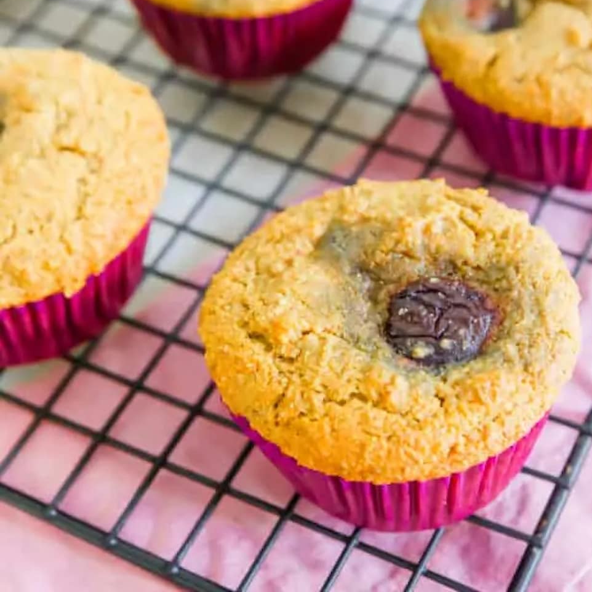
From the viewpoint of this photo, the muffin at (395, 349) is 311 mm away.
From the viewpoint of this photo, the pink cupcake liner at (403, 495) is 307 mm away.
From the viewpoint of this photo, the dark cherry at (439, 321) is 311 mm away.
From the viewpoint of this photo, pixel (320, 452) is 300 mm away.
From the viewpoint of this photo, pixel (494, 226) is 329 mm away.
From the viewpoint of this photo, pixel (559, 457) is 342 mm away.
